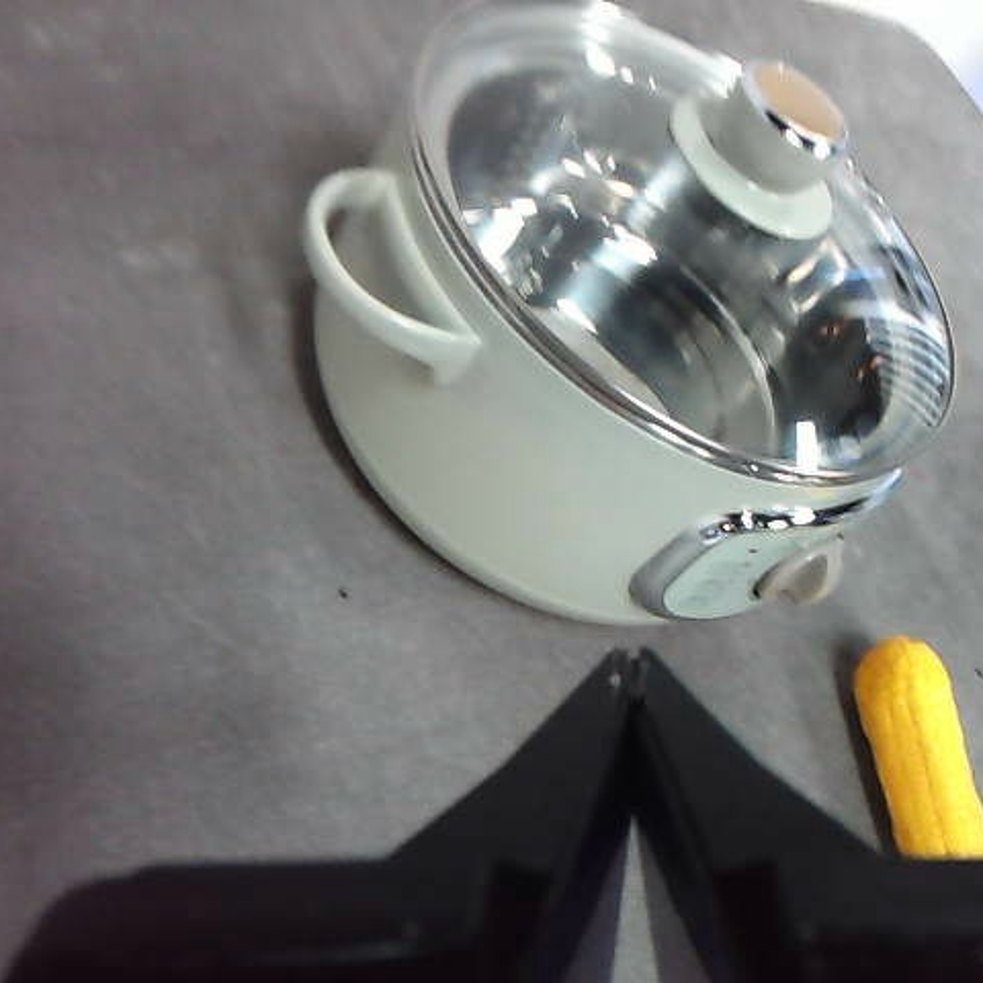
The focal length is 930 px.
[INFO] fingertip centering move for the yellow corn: Right 12.7 centimetres, down 16.2 centimetres
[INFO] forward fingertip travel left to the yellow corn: 25.7 centimetres
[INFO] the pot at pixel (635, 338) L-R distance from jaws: Right 0.3 centimetres
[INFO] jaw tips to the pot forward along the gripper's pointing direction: 36.2 centimetres
